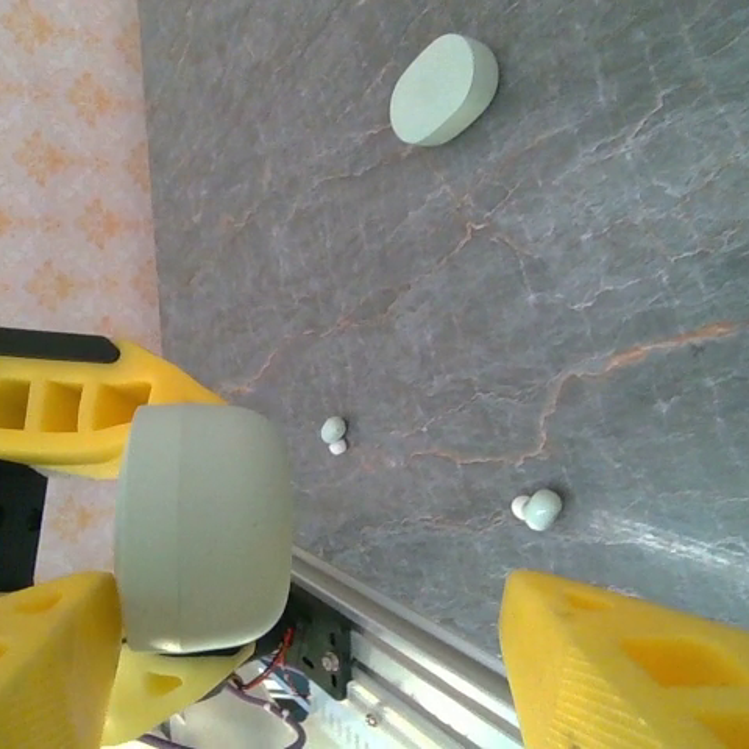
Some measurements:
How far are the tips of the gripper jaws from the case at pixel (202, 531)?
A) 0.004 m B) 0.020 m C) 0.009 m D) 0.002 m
B

